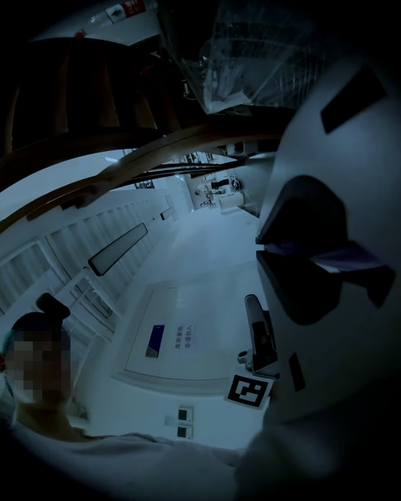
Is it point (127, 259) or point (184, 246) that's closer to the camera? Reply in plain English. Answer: Point (127, 259) is nearer the lens.
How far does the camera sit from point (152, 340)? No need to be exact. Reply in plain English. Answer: Somewhere near 79 cm.
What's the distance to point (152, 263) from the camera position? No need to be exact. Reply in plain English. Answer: About 200 cm from the camera.
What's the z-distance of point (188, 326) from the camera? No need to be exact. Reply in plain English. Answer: Estimated at 84 cm.
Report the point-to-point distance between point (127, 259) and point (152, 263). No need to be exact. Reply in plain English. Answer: Roughly 43 cm.
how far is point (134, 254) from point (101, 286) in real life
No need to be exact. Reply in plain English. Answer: That's roughly 87 cm.
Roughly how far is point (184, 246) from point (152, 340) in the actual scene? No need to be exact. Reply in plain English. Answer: Around 164 cm, point to point.
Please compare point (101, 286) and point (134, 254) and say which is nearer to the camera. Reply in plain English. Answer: That's point (101, 286).
